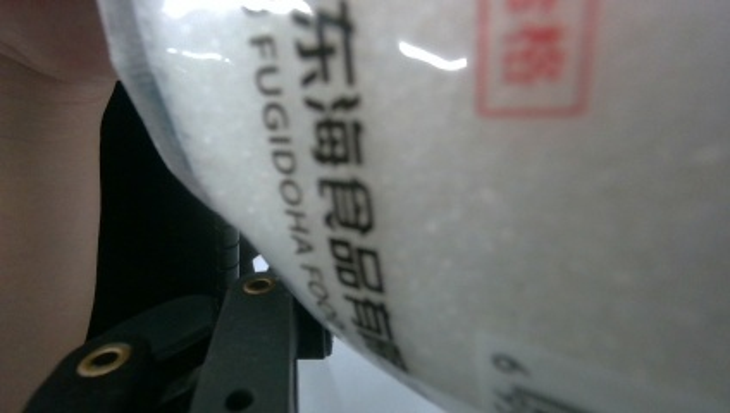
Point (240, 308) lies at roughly 85 mm from the camera.
